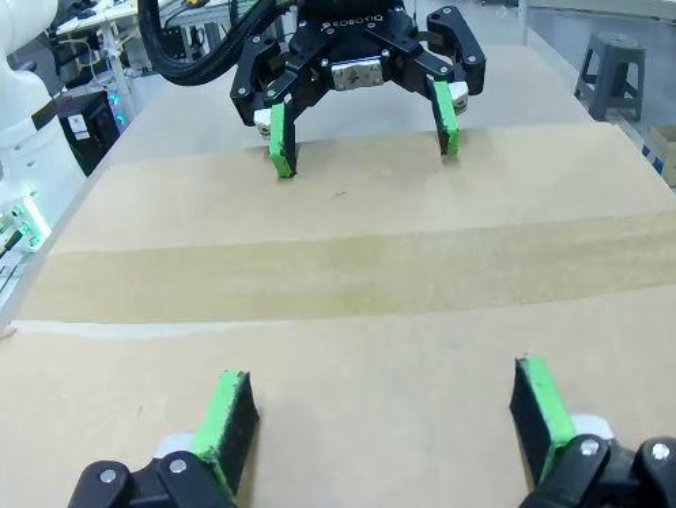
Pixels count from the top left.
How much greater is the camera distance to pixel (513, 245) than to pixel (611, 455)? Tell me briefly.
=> Around 10.8cm deeper.
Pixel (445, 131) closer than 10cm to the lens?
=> Nope.
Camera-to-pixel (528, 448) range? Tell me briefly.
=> Roughly 11.5cm from the viewpoint.
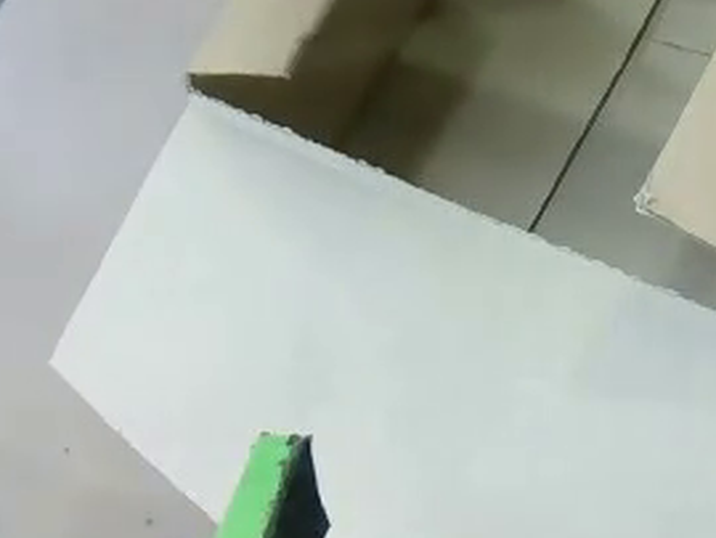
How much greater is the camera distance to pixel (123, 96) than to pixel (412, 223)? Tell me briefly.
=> Around 28.4cm deeper.
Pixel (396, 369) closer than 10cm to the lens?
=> Nope.
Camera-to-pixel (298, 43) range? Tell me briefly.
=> Roughly 38.7cm from the viewpoint.
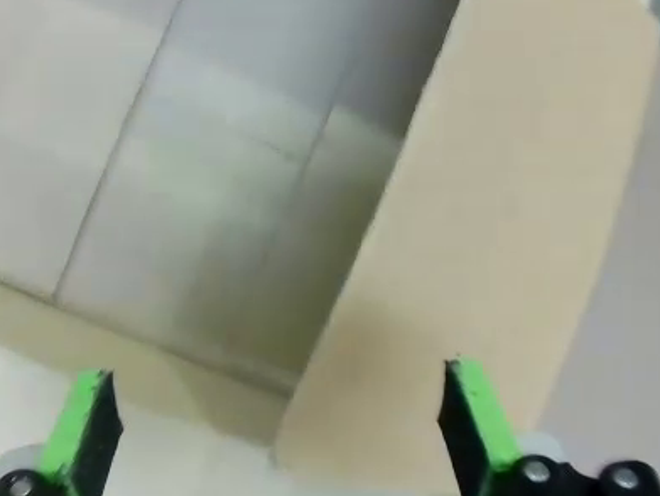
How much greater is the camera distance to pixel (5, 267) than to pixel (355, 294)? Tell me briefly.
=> Around 9.9cm deeper.
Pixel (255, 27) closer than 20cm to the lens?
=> Nope.
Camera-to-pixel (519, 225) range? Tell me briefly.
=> Roughly 22.9cm from the viewpoint.
